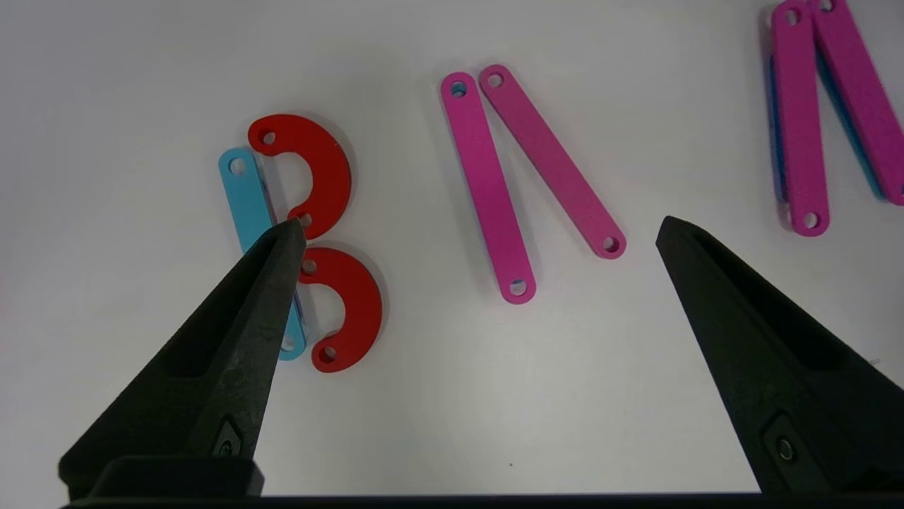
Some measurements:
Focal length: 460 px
Check whether the pink strip @ 469,126 measures more than 3.1cm from side to side.
A) Yes
B) No
Answer: B
How long do you think the pink strip @ 469,126 is?
A) 13.3cm
B) 27.7cm
Answer: A
